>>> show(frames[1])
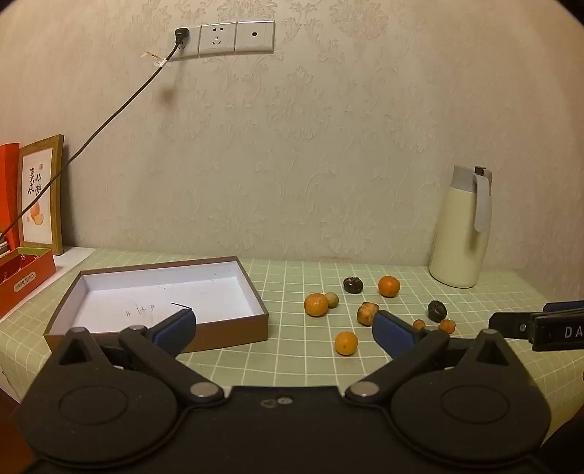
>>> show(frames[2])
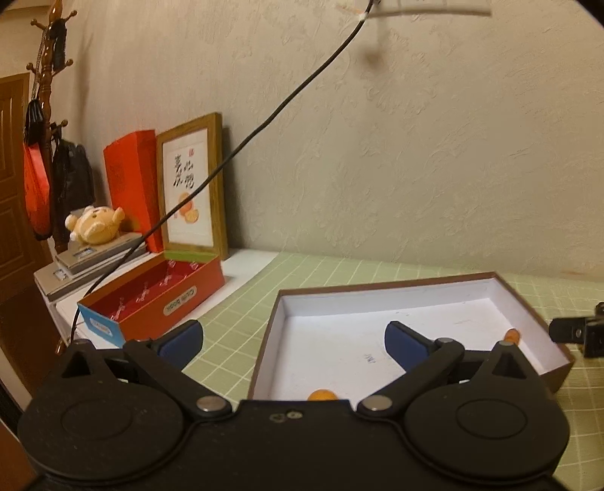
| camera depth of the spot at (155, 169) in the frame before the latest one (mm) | 596 |
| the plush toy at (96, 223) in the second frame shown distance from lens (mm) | 672 |
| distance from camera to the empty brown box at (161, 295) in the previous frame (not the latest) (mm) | 459 |
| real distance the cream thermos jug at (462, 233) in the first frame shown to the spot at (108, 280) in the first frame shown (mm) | 733 |
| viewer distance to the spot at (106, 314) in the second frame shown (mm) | 439 |
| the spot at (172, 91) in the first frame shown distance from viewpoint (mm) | 530 |
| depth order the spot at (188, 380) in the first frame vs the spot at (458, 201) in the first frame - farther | spot at (458, 201) in the first frame |
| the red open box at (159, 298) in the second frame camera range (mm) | 380 |
